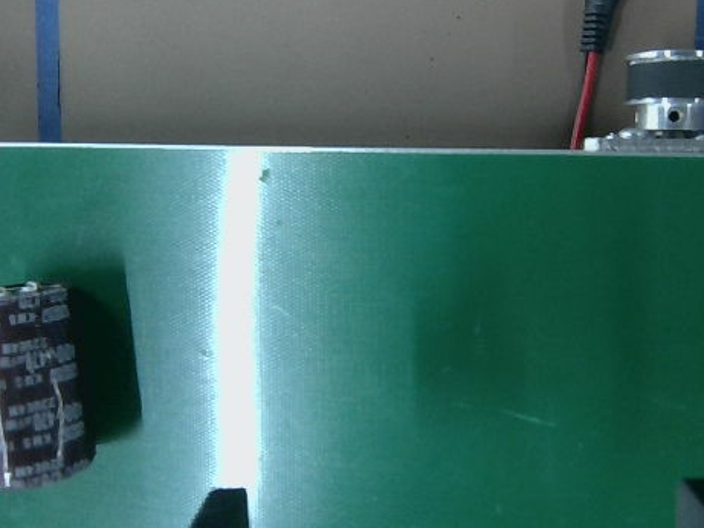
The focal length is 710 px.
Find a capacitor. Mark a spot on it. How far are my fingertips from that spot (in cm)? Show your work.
Where the fingertips would meet: at (458, 498), depth ≈ 16.0 cm
Capacitor: at (29, 437), depth ≈ 19.4 cm
Ahead = object depth - fingertip depth = 19.4 - 16.0 = 3.4 cm
Right of the fingertips ≈ -11.6 cm
Down from the fingertips ≈ -0.4 cm
Total distance = sqrt(ahead^2 + right^2 + down^2) = sqrt(3.4^2 + (-11.6)^2 + (-0.4)^2) = 12.1 cm
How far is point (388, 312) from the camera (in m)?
0.191
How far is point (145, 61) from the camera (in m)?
0.267
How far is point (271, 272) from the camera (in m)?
0.197
